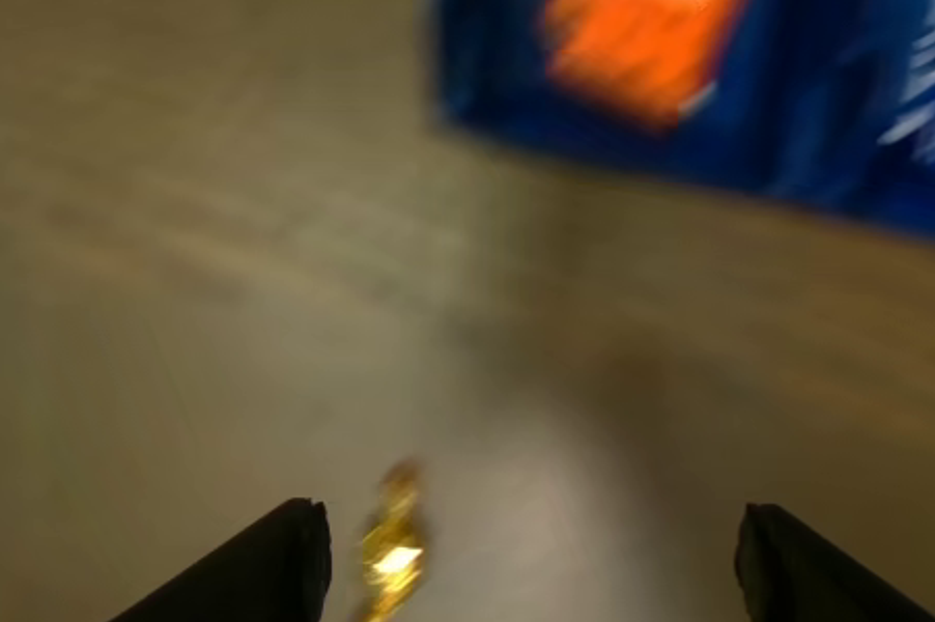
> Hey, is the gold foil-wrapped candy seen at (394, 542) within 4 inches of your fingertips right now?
no
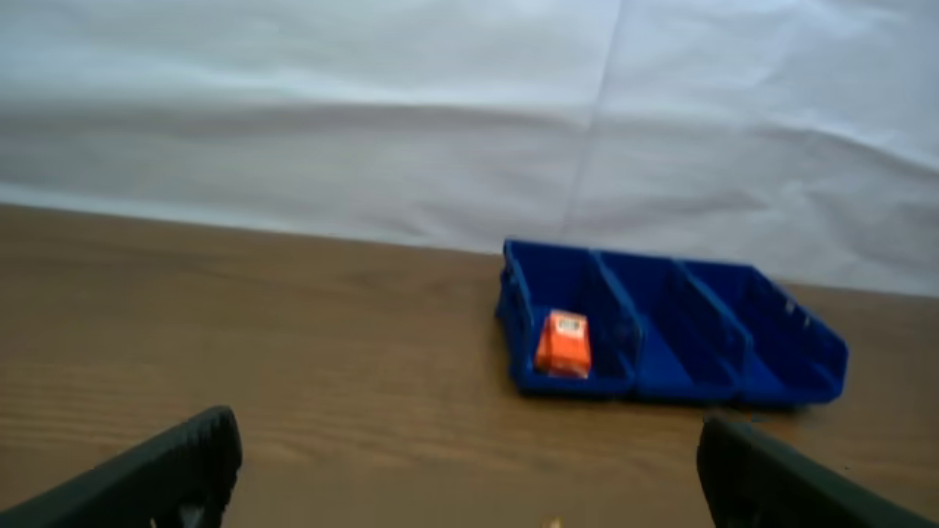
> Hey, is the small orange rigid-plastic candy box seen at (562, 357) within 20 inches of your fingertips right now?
yes
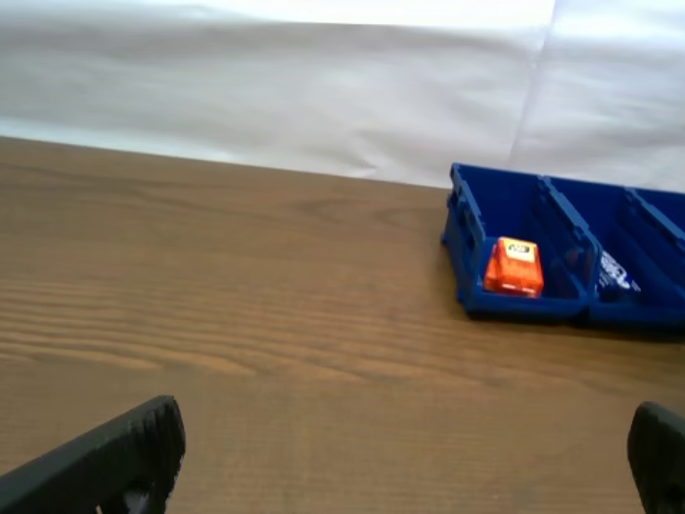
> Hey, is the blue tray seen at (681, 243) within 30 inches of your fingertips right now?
yes
